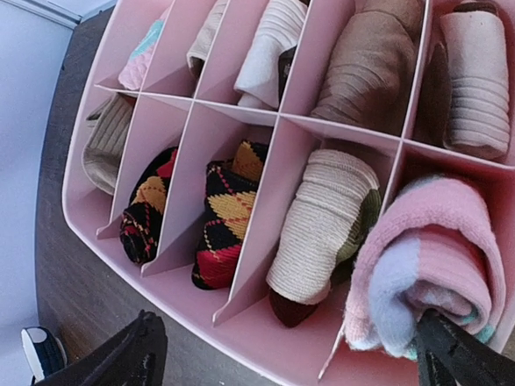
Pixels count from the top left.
To have my jaws aim straight at the pink divided tray near (293, 359), which way in my camera view: up or down? -> down
Give me the depth of the sock near (143, 217). Use m. No need to be exact. Digits only. -> 0.16
Do we move right or left to line up with the sock near (143, 217)? -> left
how far r the fingers from the pink fabric near (449, 203)
Use m. No need to be exact. Digits only. -> 0.07
